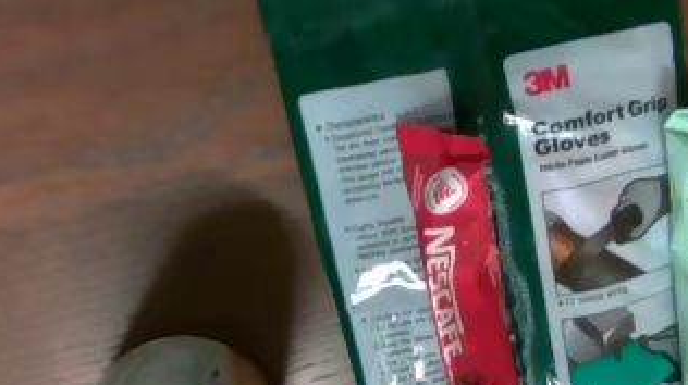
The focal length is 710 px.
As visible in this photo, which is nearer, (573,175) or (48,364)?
(573,175)

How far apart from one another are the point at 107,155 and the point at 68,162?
0.014 m

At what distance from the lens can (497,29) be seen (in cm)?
23.6

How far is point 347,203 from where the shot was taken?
9.71 inches

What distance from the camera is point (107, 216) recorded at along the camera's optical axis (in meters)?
0.260

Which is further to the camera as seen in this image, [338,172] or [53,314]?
[53,314]

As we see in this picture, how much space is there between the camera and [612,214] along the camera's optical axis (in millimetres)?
239

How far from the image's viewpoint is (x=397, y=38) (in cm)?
23.9

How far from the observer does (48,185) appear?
0.259m

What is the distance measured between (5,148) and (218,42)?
0.082 metres

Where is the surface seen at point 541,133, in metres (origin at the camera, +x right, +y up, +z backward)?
(0.067, 0.020, -0.237)

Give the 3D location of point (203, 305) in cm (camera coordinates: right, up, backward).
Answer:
(-5.0, -4.2, -26.5)

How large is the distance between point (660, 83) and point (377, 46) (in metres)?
0.098

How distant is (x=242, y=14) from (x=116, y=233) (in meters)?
0.089

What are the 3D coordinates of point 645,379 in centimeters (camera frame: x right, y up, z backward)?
(11.3, -7.0, -24.9)

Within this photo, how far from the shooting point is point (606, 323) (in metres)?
0.245

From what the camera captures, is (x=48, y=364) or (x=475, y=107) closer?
(x=475, y=107)

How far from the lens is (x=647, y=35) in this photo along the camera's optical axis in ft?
0.768

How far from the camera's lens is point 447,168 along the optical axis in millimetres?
223

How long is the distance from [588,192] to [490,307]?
53 millimetres
